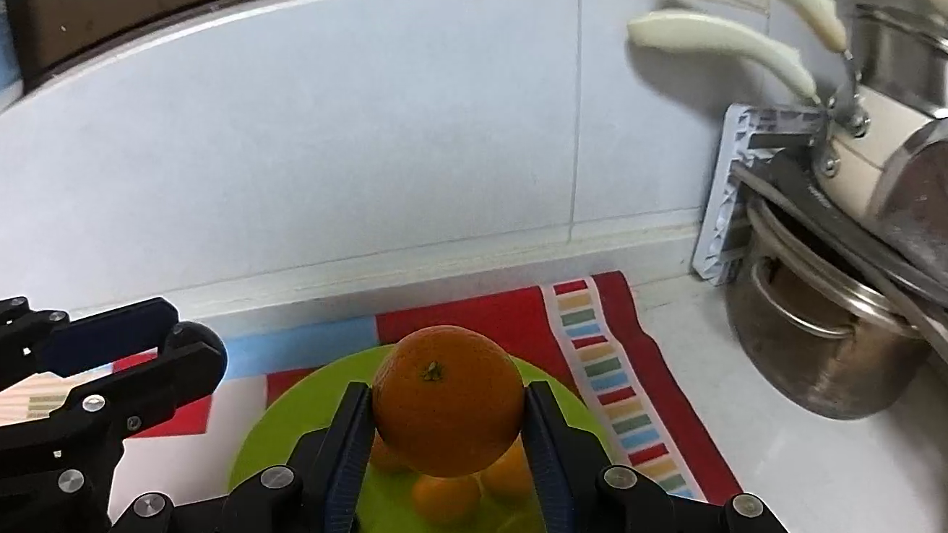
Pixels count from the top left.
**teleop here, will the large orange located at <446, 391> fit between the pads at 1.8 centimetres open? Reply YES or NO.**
NO

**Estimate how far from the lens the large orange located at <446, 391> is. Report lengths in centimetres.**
10.5 centimetres

